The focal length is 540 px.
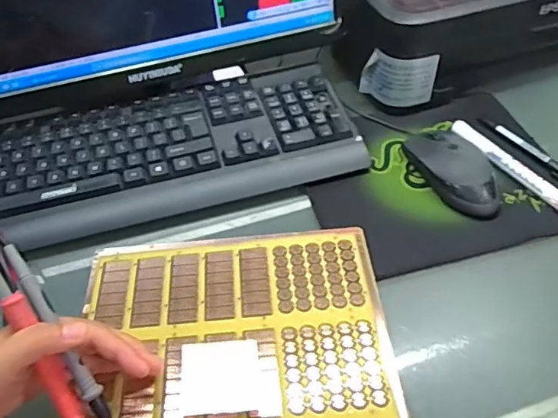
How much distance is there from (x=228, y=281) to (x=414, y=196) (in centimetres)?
19.8

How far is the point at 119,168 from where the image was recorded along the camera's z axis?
0.514 m

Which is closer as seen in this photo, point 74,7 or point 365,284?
point 365,284

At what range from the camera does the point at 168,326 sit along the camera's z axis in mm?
435

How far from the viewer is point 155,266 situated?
1.554ft

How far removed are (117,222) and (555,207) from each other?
0.403 meters

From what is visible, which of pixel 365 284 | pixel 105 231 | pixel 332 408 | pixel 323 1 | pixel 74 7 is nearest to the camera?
pixel 332 408

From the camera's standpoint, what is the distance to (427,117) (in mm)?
609

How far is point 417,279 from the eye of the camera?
77.8 centimetres

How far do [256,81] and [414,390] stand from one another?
490 mm

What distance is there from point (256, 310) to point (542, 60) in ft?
1.560

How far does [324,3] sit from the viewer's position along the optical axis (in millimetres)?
566

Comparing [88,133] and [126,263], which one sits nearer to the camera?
[126,263]

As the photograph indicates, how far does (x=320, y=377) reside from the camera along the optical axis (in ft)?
1.325

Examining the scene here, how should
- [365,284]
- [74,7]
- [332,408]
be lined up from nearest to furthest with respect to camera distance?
[332,408] < [365,284] < [74,7]

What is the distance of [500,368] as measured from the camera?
767mm

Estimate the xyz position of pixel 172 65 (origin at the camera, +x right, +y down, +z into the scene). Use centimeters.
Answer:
(-11.0, -15.0, 54.6)

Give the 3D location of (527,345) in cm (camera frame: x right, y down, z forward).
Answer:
(33.8, 18.4, 76.0)

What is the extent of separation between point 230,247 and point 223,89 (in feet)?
0.631

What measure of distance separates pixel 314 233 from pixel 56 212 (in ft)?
0.771

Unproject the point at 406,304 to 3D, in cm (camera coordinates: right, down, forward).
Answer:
(18.1, 13.5, 78.7)

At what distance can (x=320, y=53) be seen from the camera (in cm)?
69.4

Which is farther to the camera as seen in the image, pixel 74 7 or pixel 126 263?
pixel 74 7
